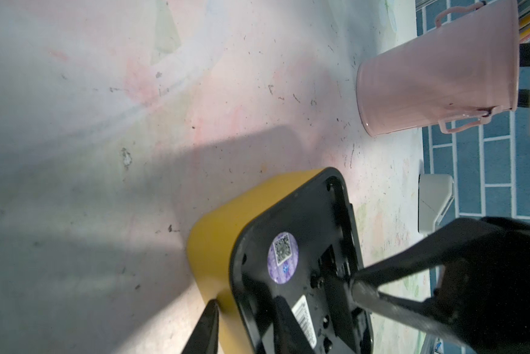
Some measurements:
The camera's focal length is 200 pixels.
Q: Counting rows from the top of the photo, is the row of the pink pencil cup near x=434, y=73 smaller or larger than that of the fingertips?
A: smaller
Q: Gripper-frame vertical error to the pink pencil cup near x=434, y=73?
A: 0.086 meters up
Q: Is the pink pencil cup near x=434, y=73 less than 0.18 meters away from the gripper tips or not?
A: nope
